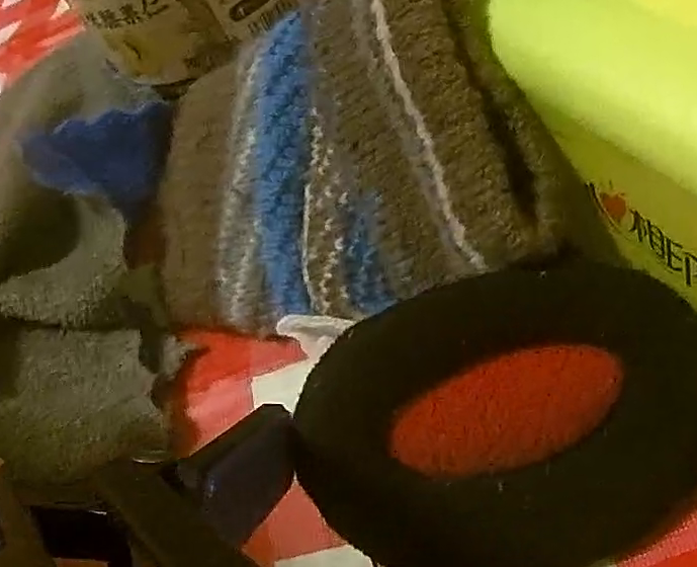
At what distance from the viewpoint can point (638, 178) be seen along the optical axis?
0.125 meters

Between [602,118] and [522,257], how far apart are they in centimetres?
3.0

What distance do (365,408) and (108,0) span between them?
0.162m

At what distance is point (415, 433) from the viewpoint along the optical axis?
14.9 cm

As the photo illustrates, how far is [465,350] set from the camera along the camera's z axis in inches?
5.91

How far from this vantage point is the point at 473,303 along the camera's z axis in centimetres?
15.1

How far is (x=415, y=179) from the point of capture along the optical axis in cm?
15.4

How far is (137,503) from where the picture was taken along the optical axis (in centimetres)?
9.2

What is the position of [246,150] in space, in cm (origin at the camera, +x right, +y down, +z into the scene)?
(-3.0, -3.7, 21.3)

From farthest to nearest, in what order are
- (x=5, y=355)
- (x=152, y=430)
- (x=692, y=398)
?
(x=5, y=355), (x=152, y=430), (x=692, y=398)

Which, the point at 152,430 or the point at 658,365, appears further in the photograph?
the point at 152,430

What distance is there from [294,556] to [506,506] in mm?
64

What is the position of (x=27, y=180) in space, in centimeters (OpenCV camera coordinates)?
(-11.8, -3.4, 25.6)

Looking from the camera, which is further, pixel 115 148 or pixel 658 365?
pixel 115 148

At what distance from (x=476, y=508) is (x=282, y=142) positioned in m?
0.112

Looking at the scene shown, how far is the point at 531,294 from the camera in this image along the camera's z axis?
0.148m

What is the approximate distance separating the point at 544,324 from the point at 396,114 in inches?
2.05

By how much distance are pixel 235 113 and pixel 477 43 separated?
0.333 ft

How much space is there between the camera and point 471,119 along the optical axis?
137 millimetres

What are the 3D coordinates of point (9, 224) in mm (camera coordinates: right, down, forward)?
(-118, -18, 243)

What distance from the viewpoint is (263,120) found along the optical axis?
0.692 ft

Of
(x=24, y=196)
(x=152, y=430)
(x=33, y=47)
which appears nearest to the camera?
(x=152, y=430)

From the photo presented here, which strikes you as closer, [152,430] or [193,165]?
[152,430]
